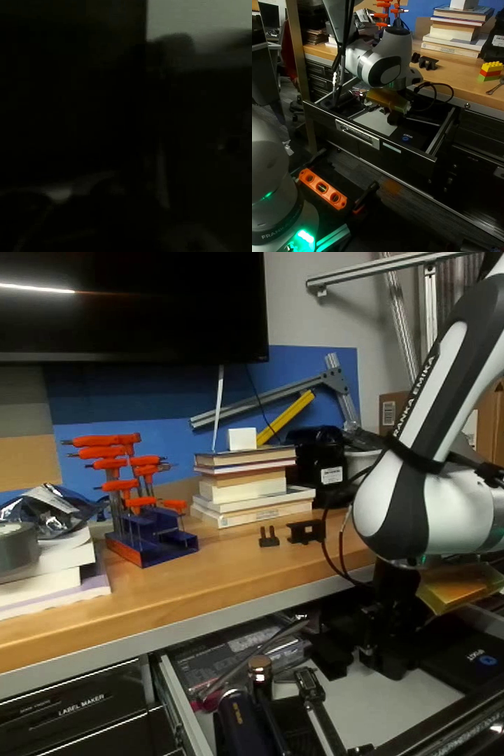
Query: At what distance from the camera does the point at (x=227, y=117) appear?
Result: 13.3 cm or so.
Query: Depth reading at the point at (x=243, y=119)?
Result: 13.4 cm from the camera.
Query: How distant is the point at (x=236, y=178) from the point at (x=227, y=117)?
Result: approx 1.9 cm
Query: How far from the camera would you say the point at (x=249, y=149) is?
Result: About 13.8 cm.
